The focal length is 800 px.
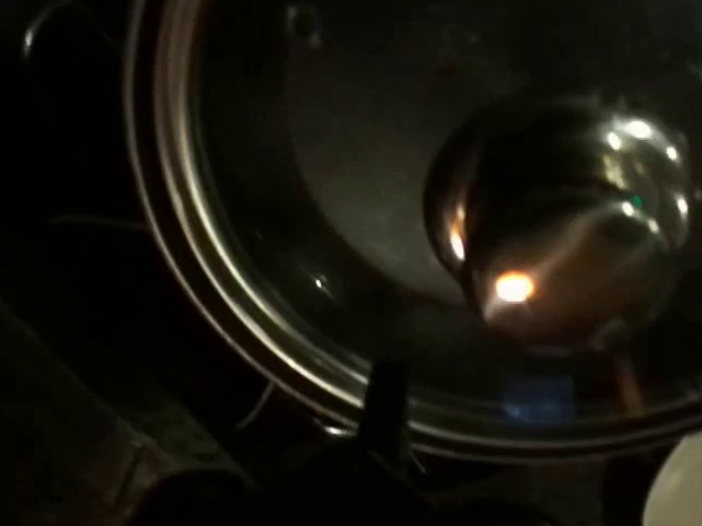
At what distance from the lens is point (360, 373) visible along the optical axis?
9.50 inches

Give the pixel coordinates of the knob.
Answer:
(557, 236)

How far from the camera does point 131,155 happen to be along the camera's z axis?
0.637 feet

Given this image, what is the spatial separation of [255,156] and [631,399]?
131 millimetres

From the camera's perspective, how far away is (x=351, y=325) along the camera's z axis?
0.238 metres

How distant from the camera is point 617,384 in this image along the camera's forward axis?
23.6 cm

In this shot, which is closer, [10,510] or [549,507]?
[10,510]

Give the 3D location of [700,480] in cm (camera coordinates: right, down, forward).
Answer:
(16.6, 10.3, 36.1)

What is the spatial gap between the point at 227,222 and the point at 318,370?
0.165ft

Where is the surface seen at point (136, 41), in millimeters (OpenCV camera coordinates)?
(-45, -47, 180)

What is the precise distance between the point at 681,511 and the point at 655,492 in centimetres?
3.2

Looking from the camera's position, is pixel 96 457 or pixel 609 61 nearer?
pixel 609 61

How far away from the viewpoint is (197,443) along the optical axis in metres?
0.402

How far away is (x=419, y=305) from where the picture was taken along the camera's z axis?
240mm

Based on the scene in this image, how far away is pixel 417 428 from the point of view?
0.246 metres

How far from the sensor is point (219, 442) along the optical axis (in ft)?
1.297

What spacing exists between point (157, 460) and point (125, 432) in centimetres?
2.3

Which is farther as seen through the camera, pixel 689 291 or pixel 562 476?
pixel 562 476
